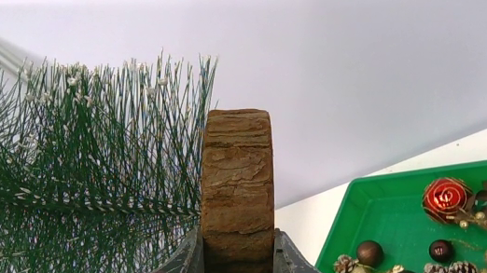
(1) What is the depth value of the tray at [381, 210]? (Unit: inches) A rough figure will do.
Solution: approx. 29 in
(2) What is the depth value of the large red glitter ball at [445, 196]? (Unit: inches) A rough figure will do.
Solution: approx. 22 in
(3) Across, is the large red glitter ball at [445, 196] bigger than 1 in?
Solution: yes
